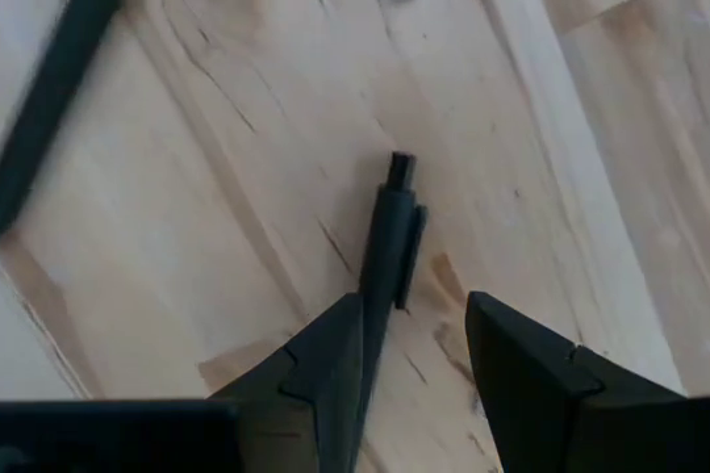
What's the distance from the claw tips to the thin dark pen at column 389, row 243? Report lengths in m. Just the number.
0.019
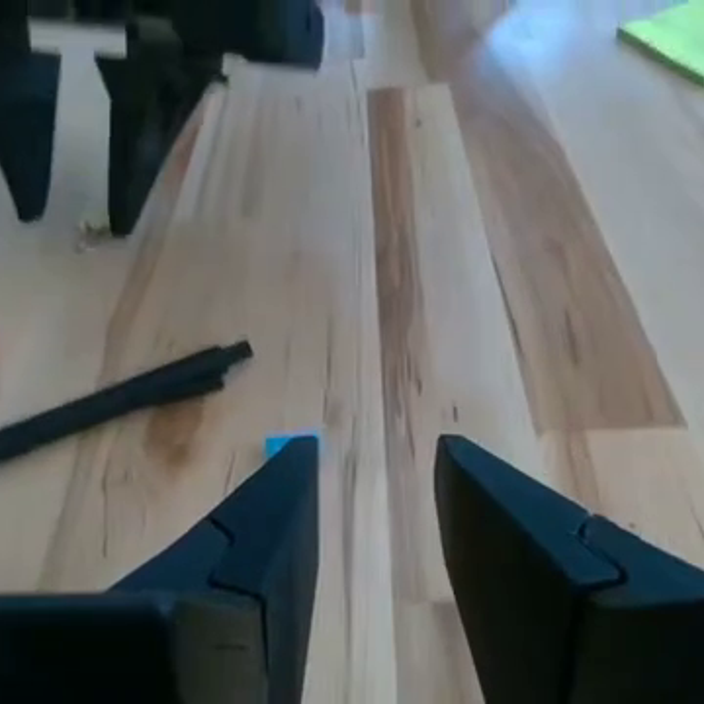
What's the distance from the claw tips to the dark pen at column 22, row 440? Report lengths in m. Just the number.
0.135
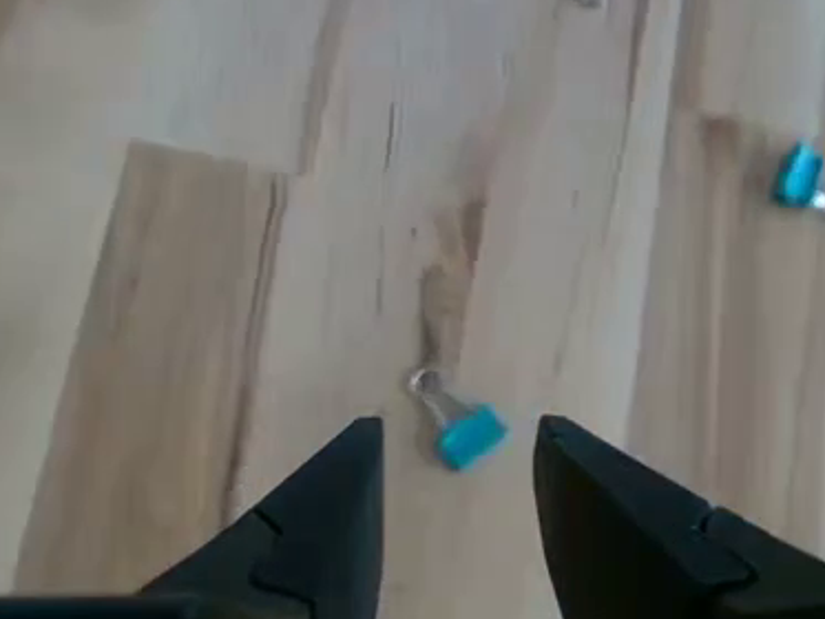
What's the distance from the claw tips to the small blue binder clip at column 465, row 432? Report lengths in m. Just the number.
0.062
